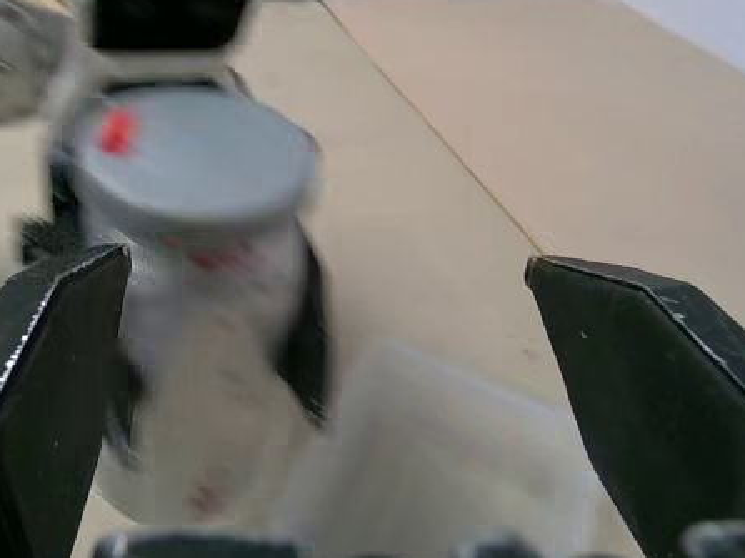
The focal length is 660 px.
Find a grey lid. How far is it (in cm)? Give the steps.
Position in the image: (215, 167)
Edges: (79, 164), (315, 164)
Span in the image = 315 - 79 = 236 px
Actual span: about 4.7 cm
Distance from the camera = focal length * actual span / span in the image = 660 * 4.7 / 236 = 13.1 cm
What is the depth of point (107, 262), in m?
0.09
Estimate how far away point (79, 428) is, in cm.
8.0
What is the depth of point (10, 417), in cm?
6.2
